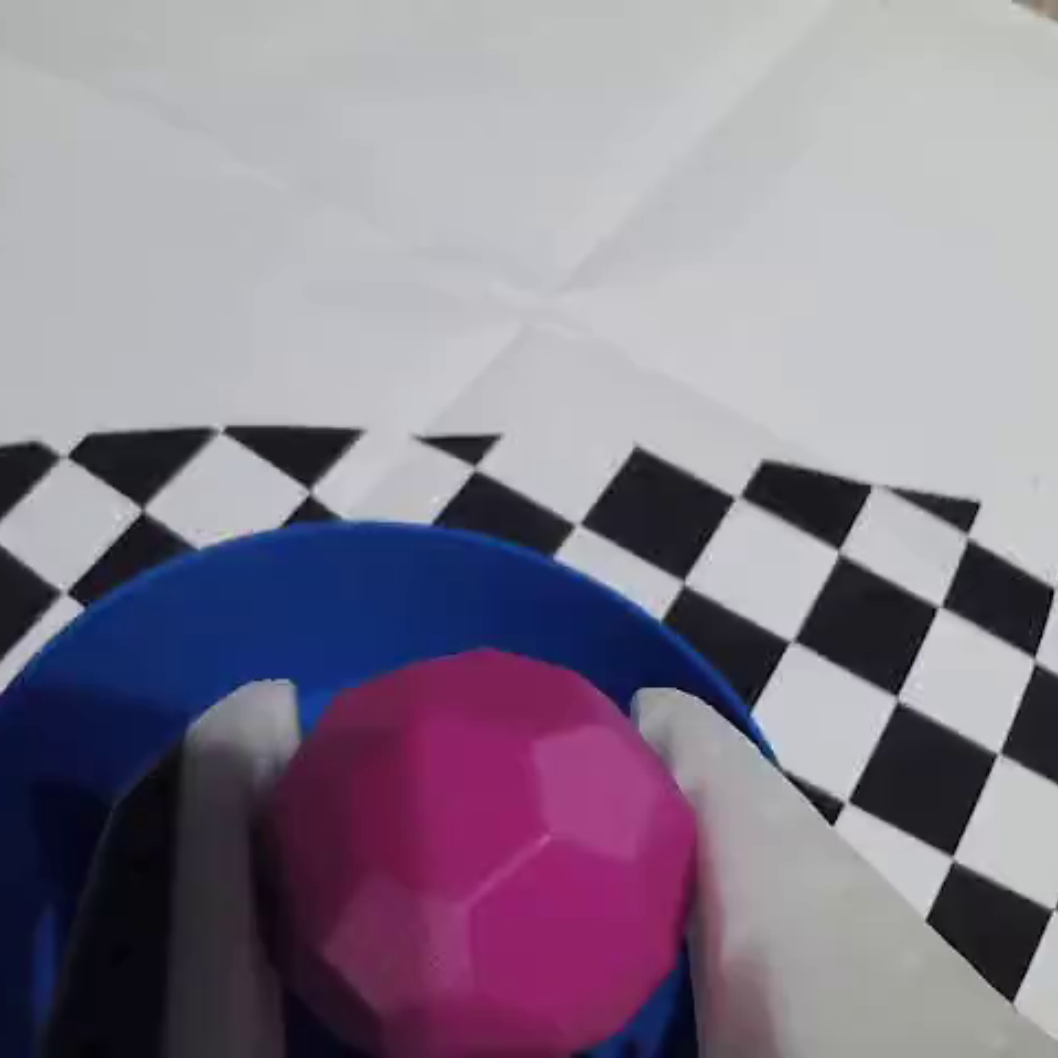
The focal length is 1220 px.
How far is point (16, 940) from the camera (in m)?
0.135
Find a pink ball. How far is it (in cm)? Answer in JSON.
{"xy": [481, 836], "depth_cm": 8.1}
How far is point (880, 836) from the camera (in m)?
0.169
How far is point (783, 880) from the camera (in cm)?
8.4
